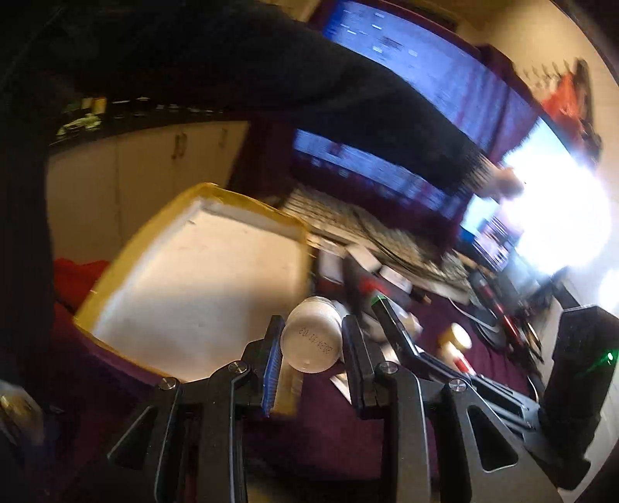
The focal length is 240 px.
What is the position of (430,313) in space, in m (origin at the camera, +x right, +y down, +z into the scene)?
(0.197, 0.084, 0.350)

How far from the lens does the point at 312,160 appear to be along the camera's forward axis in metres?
0.437

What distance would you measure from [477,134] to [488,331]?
365 millimetres

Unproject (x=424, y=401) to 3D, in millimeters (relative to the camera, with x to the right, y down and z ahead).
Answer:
(38, 45, 62)

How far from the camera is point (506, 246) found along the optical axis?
29.0 cm

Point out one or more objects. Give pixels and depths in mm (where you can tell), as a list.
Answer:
- box (194, 271): 253 mm
- smeared monitors (406, 58)

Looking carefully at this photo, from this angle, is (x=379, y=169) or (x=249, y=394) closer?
(x=249, y=394)

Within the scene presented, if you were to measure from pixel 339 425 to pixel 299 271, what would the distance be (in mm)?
189

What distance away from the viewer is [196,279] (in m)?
0.246

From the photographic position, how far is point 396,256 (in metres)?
0.406

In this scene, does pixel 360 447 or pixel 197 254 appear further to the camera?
pixel 197 254

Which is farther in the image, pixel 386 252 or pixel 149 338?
pixel 386 252

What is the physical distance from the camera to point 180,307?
0.691 ft

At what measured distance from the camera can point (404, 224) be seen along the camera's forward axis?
0.438m

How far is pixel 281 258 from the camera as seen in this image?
331 mm

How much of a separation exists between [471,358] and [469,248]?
0.301 meters

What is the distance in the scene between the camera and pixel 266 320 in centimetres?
24.2

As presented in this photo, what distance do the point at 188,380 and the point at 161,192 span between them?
1077mm
